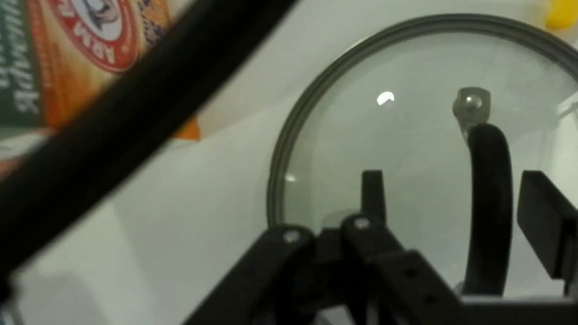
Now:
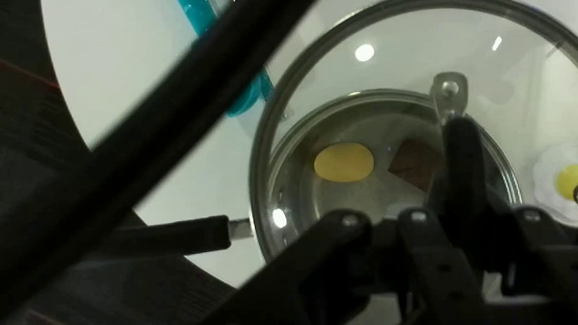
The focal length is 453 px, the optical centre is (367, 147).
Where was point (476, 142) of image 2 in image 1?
moved
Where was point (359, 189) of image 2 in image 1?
out of view
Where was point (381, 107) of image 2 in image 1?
out of view
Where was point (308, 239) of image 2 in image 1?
on the gripper
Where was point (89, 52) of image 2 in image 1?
out of view
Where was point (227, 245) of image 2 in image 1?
out of view
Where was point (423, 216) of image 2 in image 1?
on the gripper
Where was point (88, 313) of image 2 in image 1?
out of view
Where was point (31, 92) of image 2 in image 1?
out of view
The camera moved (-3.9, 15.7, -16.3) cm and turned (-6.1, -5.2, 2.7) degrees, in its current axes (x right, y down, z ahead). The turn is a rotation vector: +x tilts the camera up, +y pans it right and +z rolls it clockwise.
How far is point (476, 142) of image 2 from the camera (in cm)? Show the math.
In image 1: it moved, so can't triangulate
Depth ≈ 15.5 cm
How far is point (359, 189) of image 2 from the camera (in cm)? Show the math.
In image 1: out of view, so can't triangulate
Depth ≈ 21.2 cm
